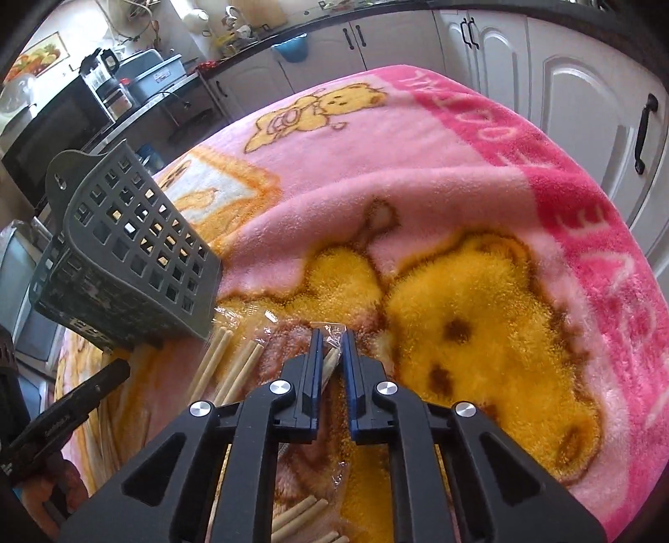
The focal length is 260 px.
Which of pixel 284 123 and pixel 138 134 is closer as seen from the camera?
pixel 284 123

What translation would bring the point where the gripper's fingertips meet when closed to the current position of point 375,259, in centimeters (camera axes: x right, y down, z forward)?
(2.3, -4.5, 1.3)

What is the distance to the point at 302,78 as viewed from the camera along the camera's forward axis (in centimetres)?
104.3

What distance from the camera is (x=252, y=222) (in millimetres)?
185

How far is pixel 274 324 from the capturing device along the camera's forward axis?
141mm

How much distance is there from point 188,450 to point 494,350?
0.121m

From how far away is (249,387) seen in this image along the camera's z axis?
124 mm

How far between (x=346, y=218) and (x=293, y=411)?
117 millimetres

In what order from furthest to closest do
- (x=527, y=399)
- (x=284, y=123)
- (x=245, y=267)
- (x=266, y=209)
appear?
(x=284, y=123) > (x=266, y=209) > (x=245, y=267) > (x=527, y=399)

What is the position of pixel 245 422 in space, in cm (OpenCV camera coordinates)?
(-2.4, 4.2, 6.0)

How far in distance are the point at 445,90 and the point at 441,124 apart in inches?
4.00

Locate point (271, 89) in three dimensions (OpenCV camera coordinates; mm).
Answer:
(-331, -1011, 1105)

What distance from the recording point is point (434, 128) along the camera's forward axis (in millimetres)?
197

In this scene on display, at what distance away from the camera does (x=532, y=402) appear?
75 millimetres

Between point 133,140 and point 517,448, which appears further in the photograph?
point 133,140

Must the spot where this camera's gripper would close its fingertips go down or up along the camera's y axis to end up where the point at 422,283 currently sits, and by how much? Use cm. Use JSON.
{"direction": "up", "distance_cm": 3.2}

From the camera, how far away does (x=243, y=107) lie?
1198 millimetres

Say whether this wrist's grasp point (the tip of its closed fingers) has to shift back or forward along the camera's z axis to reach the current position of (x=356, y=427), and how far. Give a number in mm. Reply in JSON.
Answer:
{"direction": "back", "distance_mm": 63}

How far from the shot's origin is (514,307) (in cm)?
10.0

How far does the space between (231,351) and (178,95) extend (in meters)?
1.511

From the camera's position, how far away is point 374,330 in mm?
121

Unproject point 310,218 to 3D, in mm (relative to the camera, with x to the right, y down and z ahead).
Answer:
(-14, -37, 164)

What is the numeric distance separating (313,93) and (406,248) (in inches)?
15.42

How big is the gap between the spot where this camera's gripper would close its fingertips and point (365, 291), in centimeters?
3.2

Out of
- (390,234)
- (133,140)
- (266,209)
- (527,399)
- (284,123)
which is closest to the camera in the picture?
(527,399)

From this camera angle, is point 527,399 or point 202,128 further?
point 202,128

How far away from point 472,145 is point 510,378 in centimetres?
17.8
